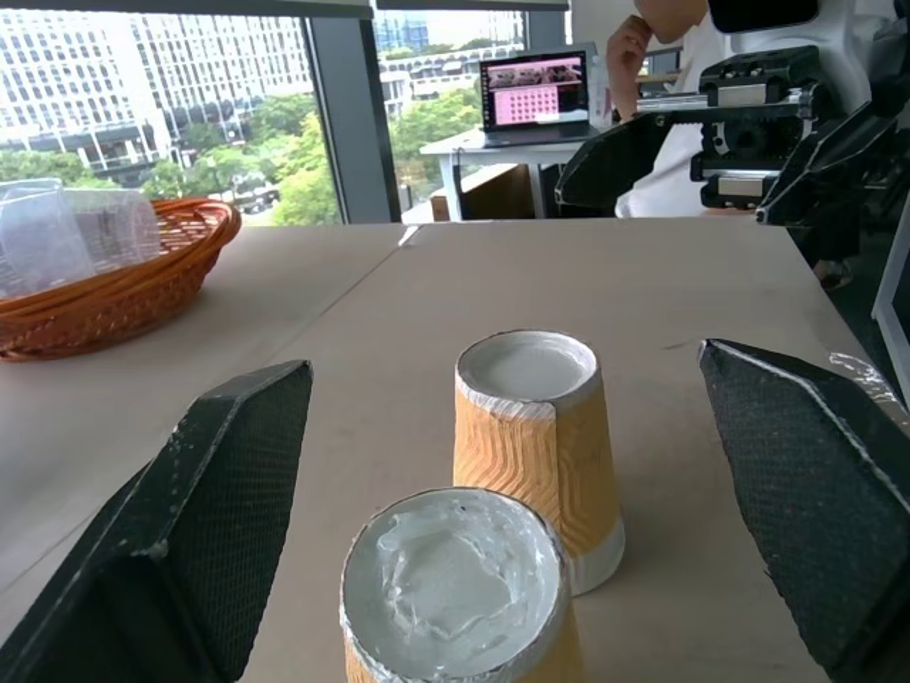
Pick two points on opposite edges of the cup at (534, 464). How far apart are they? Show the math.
Physical size ≈ 6.2 cm
Endpoints: (454, 476), (610, 453)
Size in the image = √((610 - 454)² + (476 - 453)²) = 158 px
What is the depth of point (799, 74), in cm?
21.2
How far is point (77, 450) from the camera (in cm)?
33.7
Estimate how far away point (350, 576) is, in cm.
12.8
